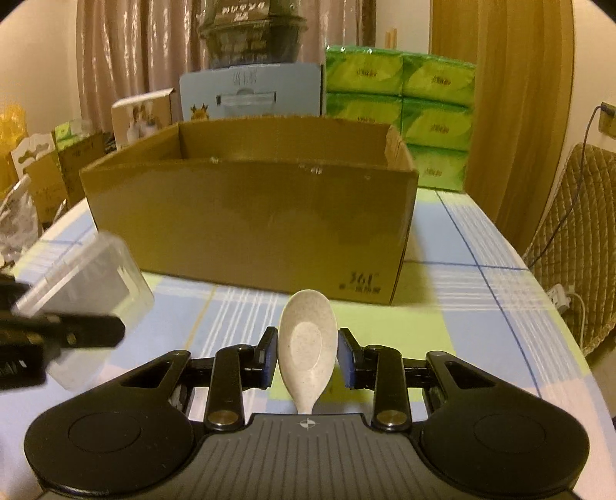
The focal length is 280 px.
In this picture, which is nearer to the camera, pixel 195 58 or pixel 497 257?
pixel 497 257

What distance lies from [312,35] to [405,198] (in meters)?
1.424

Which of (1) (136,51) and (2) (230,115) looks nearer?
(2) (230,115)

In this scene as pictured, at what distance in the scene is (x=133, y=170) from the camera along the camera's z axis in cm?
21.6

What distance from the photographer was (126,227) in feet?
0.854

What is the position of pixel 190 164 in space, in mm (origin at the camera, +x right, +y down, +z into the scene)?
(-93, -81, 205)

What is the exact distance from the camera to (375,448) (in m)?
0.046

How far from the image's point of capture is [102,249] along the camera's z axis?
0.124m

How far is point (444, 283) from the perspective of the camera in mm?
287

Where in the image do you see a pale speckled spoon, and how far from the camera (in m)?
(308, 346), 0.147 m

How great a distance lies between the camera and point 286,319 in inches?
5.99

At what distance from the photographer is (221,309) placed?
256 mm

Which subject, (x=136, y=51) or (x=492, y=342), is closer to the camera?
(x=492, y=342)

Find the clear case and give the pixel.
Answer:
[88, 269]

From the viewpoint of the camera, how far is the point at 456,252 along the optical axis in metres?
0.332

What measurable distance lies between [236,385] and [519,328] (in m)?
0.282

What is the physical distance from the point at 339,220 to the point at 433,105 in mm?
356

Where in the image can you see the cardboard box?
(250,231)

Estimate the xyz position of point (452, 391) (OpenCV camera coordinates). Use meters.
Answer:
(0.037, 0.032, 0.061)

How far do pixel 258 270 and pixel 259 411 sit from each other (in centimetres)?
12.7
